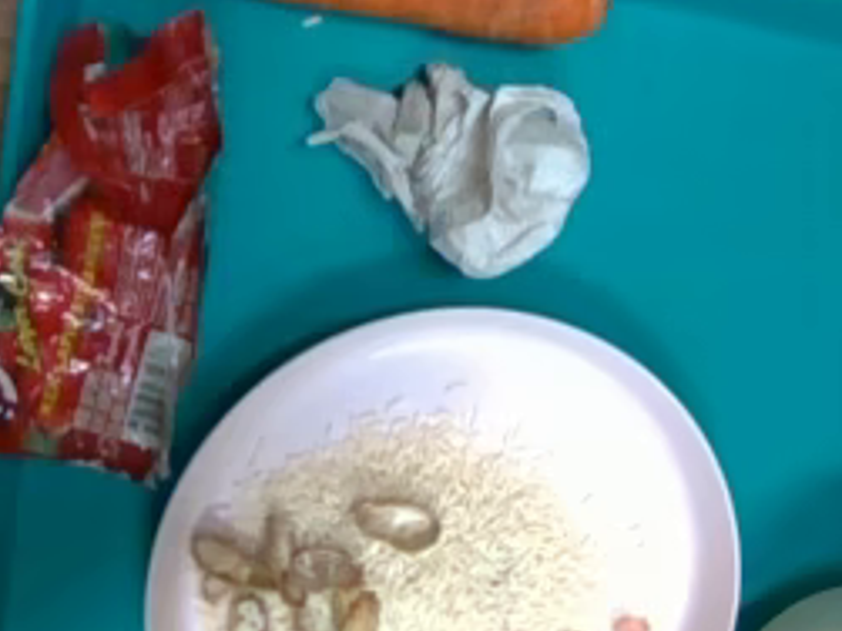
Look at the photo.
the white plate at (501, 370) observed depth (centimeters): 34.0
the red wrapper grasp width (centimeters): 5.5
length of the red wrapper (centimeters): 11.2
the red wrapper camera depth (centimeters): 30.1
